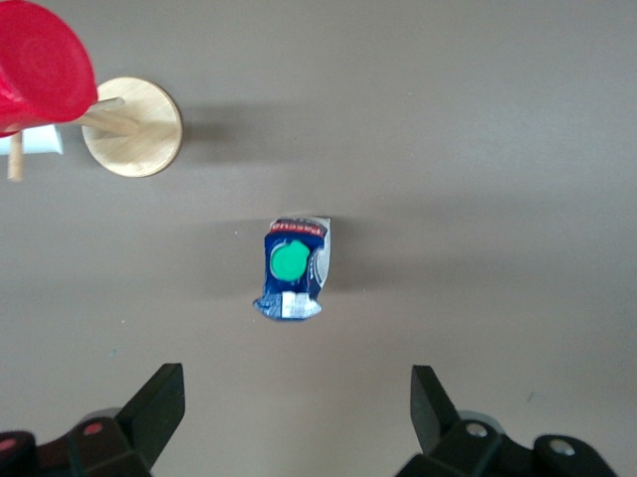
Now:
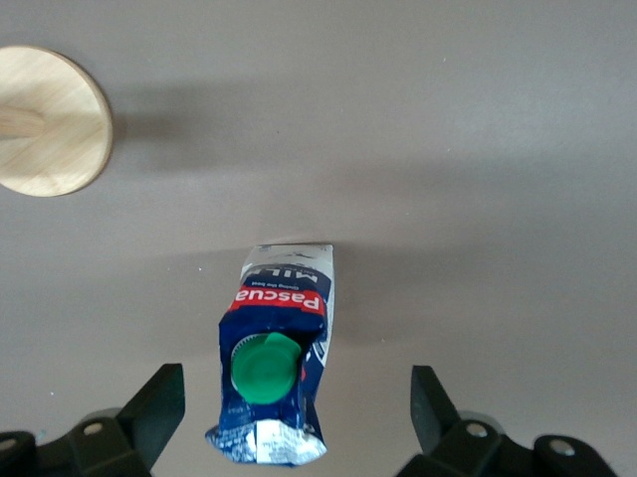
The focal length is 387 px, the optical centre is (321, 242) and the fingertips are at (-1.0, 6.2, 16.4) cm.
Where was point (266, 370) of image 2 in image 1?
[290, 260]
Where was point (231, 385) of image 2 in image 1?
[270, 271]
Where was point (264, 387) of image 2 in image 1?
[288, 270]
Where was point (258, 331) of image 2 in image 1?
[285, 241]
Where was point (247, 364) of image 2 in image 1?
[279, 258]
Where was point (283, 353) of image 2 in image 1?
[299, 252]
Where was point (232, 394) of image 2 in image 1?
[270, 277]
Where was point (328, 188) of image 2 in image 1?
[329, 178]
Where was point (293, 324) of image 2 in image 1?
[305, 239]
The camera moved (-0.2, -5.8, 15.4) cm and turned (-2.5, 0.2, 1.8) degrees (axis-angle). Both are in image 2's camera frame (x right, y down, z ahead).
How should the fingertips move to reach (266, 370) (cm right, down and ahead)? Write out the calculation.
Match in image 1: (290, 260)
Lens distortion: small
Corrected for the turn = (290, 260) rotated by (2.5, -0.2, -1.8) degrees = (289, 244)
Shift in y = 244 - 370 = -126 px
Pixels from centre = 244 - 242 = 2 px
Depth = (focal length * move down - pixels from centre * move ahead) / shift = (387 * (-5.8) - 2 * 15.4) / (-126) = (-2244.6 - 30.8) / (-126) = -2275.4 / (-126) = 18.1 cm
Right of the camera = (x - centre x) * depth / focal length = (266 - 321) * 18.1 / 387 = -2.6 cm
Down from the camera = (y - centre y) * depth / focal length = (370 - 242) * 18.1 / 387 = 6.0 cm
Offset = (right, down, depth) - fingertips = (-2.6, 6.0, 18.1) - (-1.0, 6.2, 16.4) = (-1.6, -0.2, 1.7) cm
Is that point where the fingertips would close? no
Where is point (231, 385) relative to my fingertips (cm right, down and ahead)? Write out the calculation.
Match in image 1: (270, 271)
Lens distortion: small
Corrected for the turn = (270, 271) rotated by (2.5, -0.2, -1.8) degrees = (269, 256)
Shift in y = 256 - 385 = -129 px
Pixels from centre = 256 - 242 = 14 px
Depth = (focal length * move down - pixels from centre * move ahead) / shift = (387 * (-5.8) - 14 * 15.4) / (-129) = (-2244.6 - 215.6) / (-129) = -2460.2 / (-129) = 19.1 cm
Right of the camera = (x - centre x) * depth / focal length = (231 - 321) * 19.1 / 387 = -4.4 cm
Down from the camera = (y - centre y) * depth / focal length = (385 - 242) * 19.1 / 387 = 7.1 cm
Offset = (right, down, depth) - fingertips = (-4.4, 7.1, 19.1) - (-1.0, 6.2, 16.4) = (-3.4, 0.9, 2.7) cm
Is that point where the fingertips would close? no
